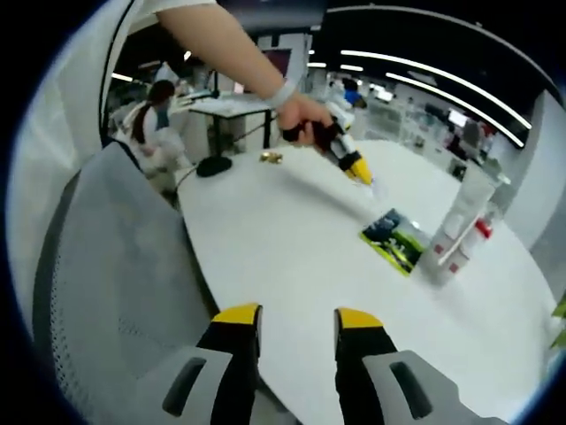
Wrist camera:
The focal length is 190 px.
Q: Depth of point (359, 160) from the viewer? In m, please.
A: about 0.308 metres
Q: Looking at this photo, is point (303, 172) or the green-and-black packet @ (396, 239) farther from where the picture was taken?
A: point (303, 172)
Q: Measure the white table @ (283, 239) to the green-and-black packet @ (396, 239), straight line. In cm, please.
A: about 21.0 centimetres
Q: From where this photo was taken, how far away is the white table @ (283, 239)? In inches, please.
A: about 11.6 inches
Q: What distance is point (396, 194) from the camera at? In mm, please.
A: about 457 millimetres
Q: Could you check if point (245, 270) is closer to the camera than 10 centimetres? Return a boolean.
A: false
